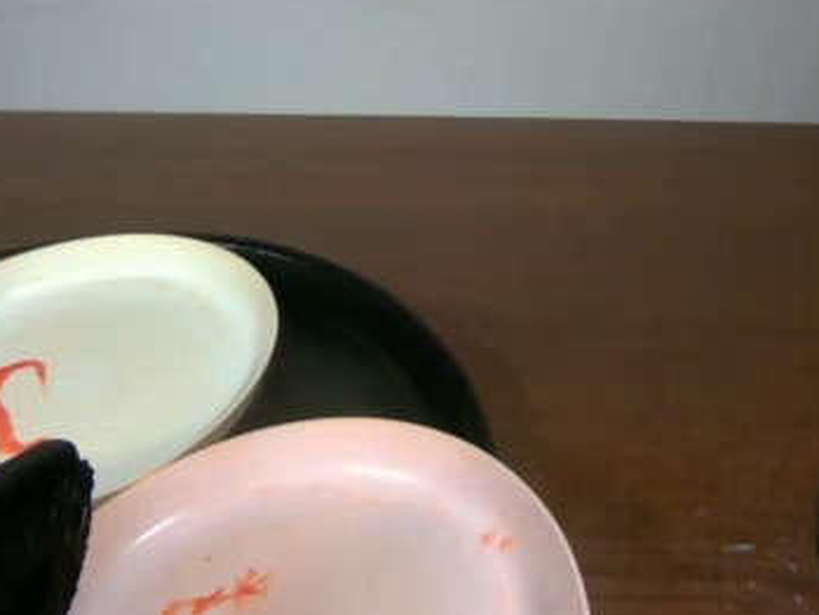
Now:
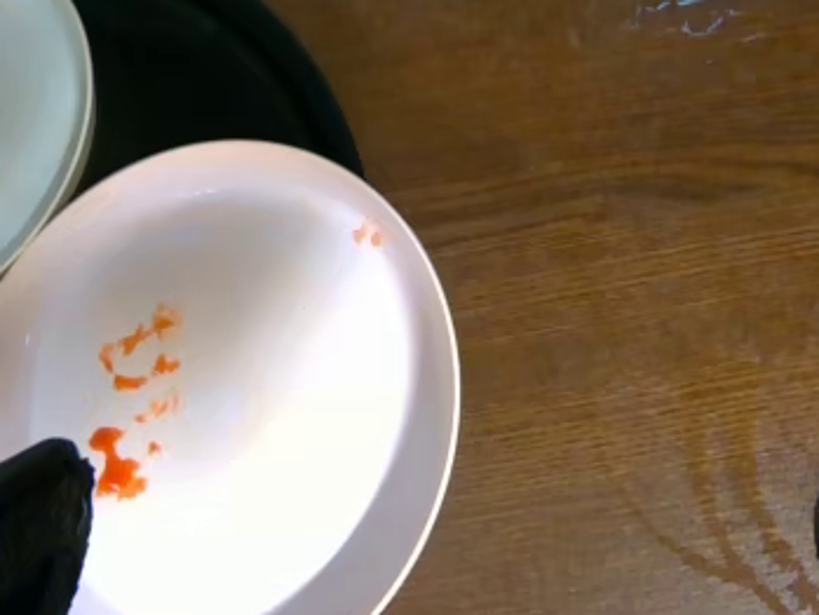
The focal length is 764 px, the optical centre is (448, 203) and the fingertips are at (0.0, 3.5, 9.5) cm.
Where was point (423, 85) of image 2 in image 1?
[569, 441]
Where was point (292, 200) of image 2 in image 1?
[423, 493]
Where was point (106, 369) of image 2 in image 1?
out of view
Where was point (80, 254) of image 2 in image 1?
[191, 504]
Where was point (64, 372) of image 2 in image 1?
out of view
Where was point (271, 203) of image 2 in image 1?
[399, 492]
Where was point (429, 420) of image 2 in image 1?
out of view
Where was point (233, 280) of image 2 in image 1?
[337, 561]
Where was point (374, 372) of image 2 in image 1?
out of view
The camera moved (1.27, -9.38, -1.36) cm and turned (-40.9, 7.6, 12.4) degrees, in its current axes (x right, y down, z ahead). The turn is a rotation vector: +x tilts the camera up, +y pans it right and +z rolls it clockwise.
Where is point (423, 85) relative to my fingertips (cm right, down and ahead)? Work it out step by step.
Same point in image 1: (569, 441)
Lens distortion: small
Without the rotation = (569, 441) rotated by (40.9, -7.6, -12.4) degrees = (453, -149)
Parallax in y = -149 - 85 = -234 px
Pixels from centre = -149 - 203 = -352 px
Depth = (focal length * move down - pixels from centre * move ahead) / parallax = (764 * (-9.38) - (-352) * (-1.36)) / (-234) = (-7166.32 - 478.72) / (-234) = -7645.04 / (-234) = 32.7 cm
Right of the camera = (x - centre x) * depth / focal length = (423 - 448) * 32.7 / 764 = -1.1 cm
Down from the camera = (y - centre y) * depth / focal length = (85 - 203) * 32.7 / 764 = -5.1 cm
From the fingertips = (right, down, depth) - fingertips = (-1.1, -5.1, 32.7) - (0.0, 3.5, 9.5) = (-1.1, -8.6, 23.2) cm
Is that point where the fingertips would close? no
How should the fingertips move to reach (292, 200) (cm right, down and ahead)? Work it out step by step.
Same point in image 1: (423, 493)
Lens distortion: small
Without the rotation = (423, 493) rotated by (40.9, -7.6, -12.4) degrees = (319, -63)
Parallax in y = -63 - 200 = -263 px
Pixels from centre = -63 - 203 = -266 px
Depth = (focal length * move down - pixels from centre * move ahead) / parallax = (764 * (-9.38) - (-266) * (-1.36)) / (-263) = (-7166.32 - 361.76) / (-263) = -7528.08 / (-263) = 28.6 cm
Right of the camera = (x - centre x) * depth / focal length = (292 - 448) * 28.6 / 764 = -5.8 cm
Down from the camera = (y - centre y) * depth / focal length = (200 - 203) * 28.6 / 764 = -0.1 cm
From the fingertips = (right, down, depth) - fingertips = (-5.8, -0.1, 28.6) - (0.0, 3.5, 9.5) = (-5.8, -3.6, 19.1) cm
Is that point where the fingertips would close? no
